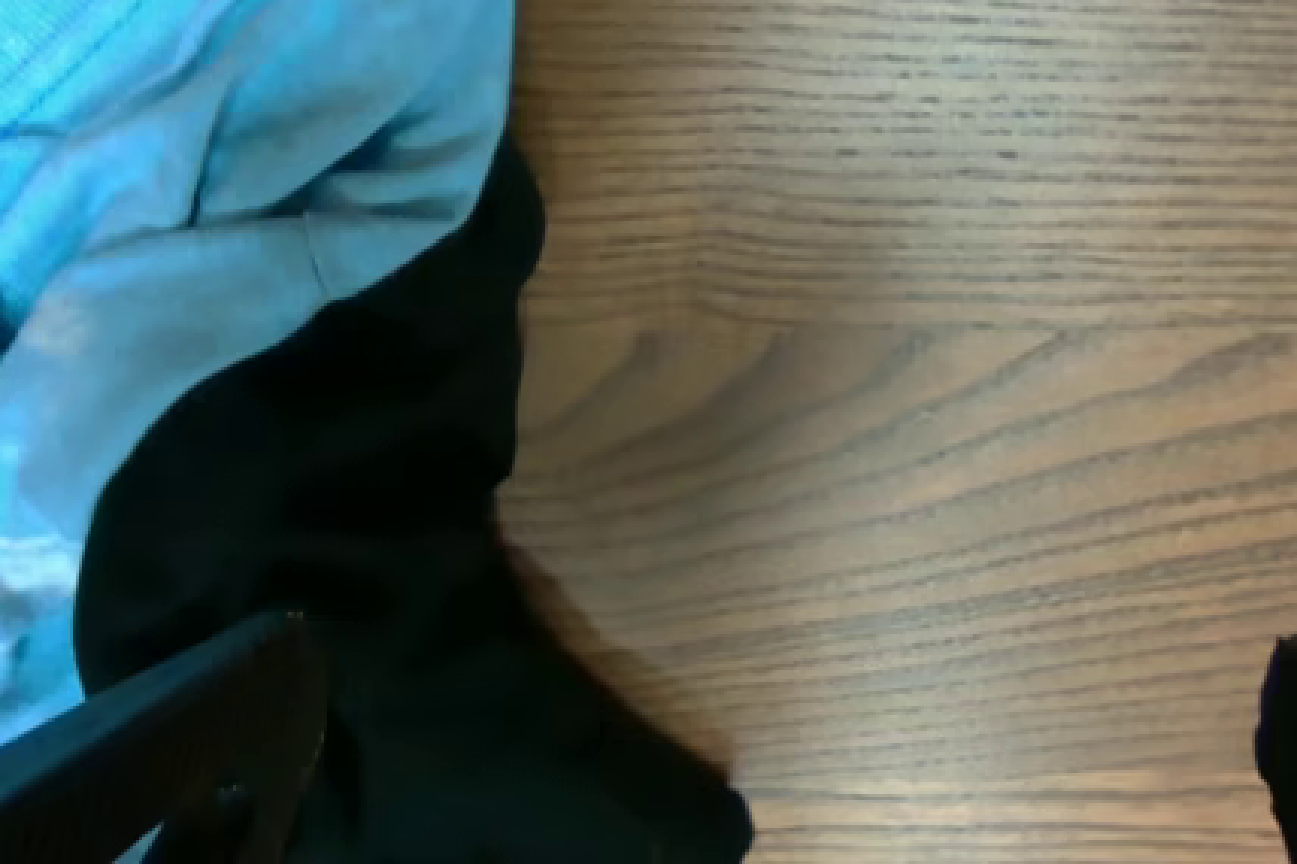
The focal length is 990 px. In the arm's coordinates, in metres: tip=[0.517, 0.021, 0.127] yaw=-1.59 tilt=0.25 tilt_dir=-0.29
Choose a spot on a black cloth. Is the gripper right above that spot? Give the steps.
Black cloth: at (298, 495)
Where the gripper would land: (754, 346)
Error right in the picture ≈ -0.093 m
Error up in the picture ≈ -0.024 m
Picture right, in the arm's axes = (cos(yaw), sin(yaw)) = (cos(-1.59), sin(-1.59)) = (-0.019, -1.000)
Picture up, in the arm's axes = (-sin(yaw), cos(yaw)) = (1.000, -0.019)
Move = error right × picture right + error up × picture up = -0.093 × (-0.019, -1.000) + (-0.024) × (1.000, -0.019) = (-0.022, 0.093) m
New position = tip + move = (0.517, 0.021) + (-0.022, 0.093) = (0.495, 0.114) m
Length of the move = √((-0.022)² + 0.093²) = 0.096 m
Lined up (within 0.02 m)? 0.096 ≥ 0.02, so no
